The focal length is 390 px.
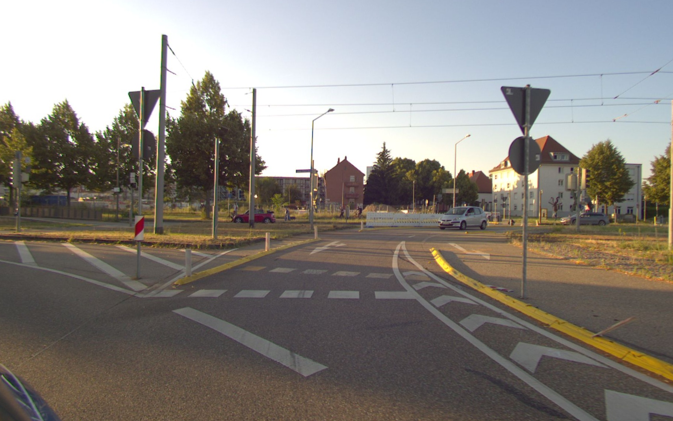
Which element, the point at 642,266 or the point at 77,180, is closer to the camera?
the point at 642,266

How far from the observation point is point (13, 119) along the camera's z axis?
5016cm

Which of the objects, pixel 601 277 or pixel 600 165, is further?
pixel 600 165

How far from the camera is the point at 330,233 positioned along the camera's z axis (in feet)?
72.7

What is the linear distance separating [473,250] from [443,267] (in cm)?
415

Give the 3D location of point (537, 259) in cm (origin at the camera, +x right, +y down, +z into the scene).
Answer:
(532, 127, 1041)

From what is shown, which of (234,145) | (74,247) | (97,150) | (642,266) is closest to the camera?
(642,266)

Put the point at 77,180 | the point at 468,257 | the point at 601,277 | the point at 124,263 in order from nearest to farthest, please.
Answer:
the point at 601,277, the point at 124,263, the point at 468,257, the point at 77,180

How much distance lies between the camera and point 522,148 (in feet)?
19.7

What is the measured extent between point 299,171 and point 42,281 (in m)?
16.9

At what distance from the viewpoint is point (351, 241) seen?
16720 mm

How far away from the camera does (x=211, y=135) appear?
3897 centimetres

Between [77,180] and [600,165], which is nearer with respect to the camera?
[77,180]

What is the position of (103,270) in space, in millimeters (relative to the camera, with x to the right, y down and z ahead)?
(-5331, 1333, 9048)

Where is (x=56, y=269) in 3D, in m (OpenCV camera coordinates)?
(-6.58, 1.35, 9.28)

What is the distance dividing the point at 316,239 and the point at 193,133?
25.1 metres

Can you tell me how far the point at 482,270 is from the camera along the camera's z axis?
28.7 feet

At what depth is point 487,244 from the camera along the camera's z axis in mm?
15374

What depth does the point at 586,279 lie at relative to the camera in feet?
24.6

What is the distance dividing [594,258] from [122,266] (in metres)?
11.8

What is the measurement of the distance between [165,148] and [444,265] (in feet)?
113

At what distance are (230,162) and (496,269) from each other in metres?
36.6

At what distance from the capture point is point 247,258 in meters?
10.1
